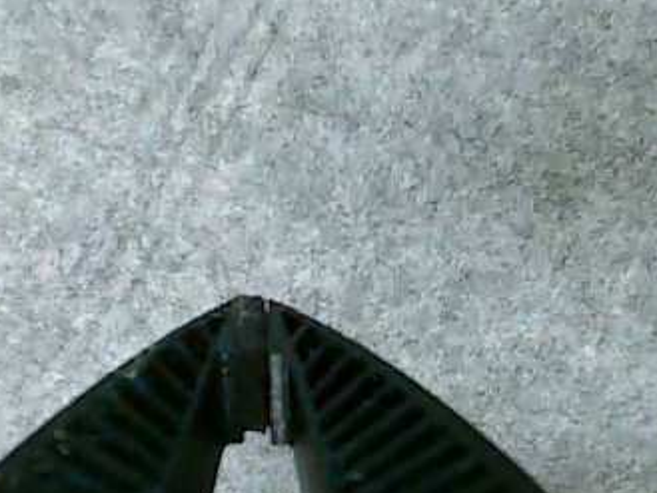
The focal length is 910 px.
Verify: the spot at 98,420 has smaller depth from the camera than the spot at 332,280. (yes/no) Yes.
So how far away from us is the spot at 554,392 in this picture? Its depth is about 20.8cm.
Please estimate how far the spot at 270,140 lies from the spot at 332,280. Estimated: 3.4cm.
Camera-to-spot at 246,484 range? It's roughly 21.3cm from the lens.
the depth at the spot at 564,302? The spot at 564,302 sits about 20.0cm away.
